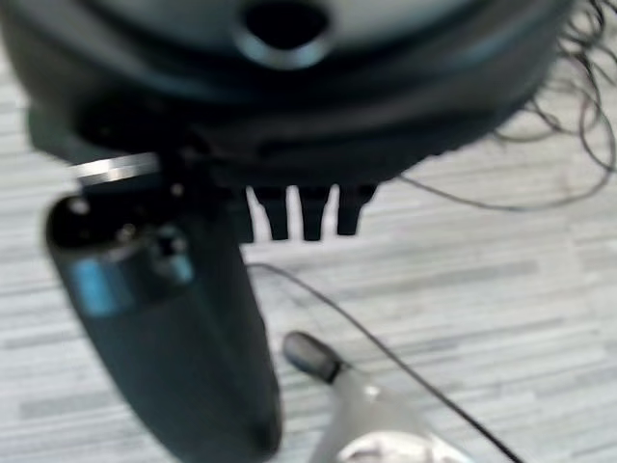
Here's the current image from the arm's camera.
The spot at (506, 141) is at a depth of 642 millimeters.
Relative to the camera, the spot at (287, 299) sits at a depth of 573 millimeters.
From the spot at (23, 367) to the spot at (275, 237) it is 698 millimeters.
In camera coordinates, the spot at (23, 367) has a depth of 545 millimeters.
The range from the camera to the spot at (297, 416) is 558 millimeters.
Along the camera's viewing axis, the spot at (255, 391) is 105 millimeters out.
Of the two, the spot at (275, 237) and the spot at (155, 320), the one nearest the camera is the spot at (155, 320).
